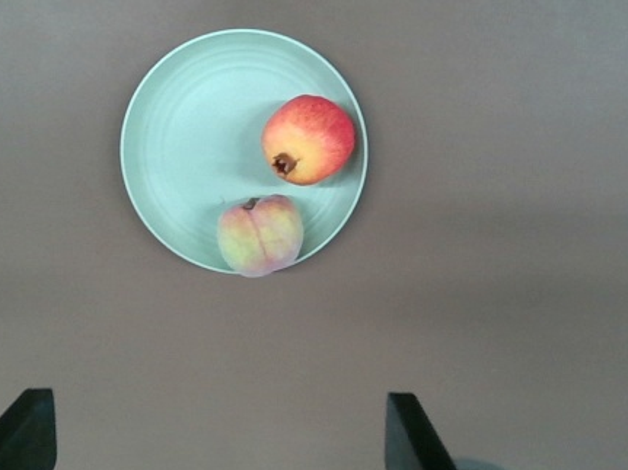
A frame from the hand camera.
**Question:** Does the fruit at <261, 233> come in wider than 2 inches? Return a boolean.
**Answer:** True

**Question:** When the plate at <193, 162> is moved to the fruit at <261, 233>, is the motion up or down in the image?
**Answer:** Down

